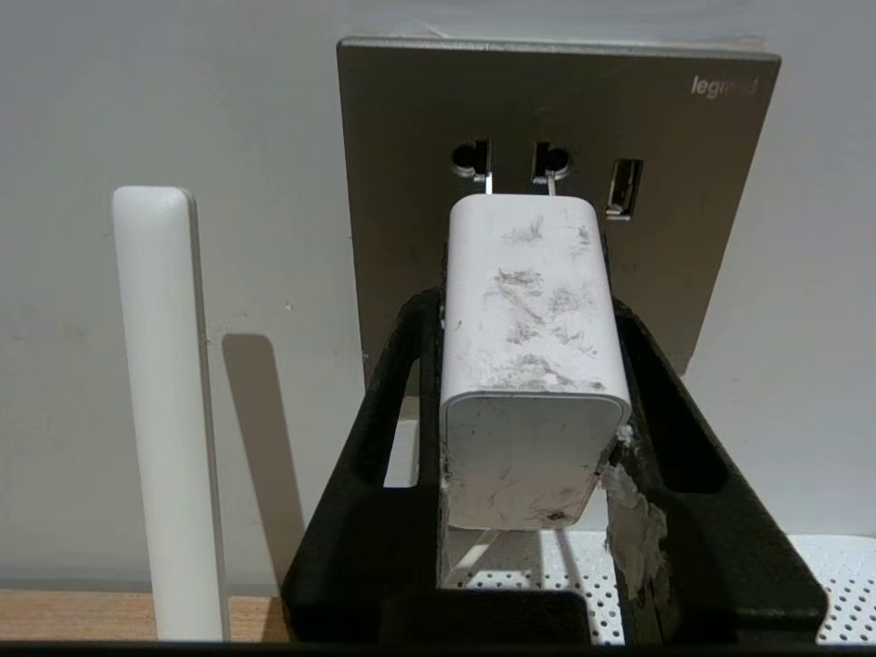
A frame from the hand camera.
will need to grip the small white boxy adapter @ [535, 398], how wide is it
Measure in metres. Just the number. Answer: 0.029
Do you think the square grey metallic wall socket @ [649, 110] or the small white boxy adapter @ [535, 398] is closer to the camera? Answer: small white boxy adapter
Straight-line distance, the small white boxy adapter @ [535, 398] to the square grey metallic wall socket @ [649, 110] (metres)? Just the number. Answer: 0.066
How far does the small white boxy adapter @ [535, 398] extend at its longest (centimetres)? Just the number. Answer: 6.5
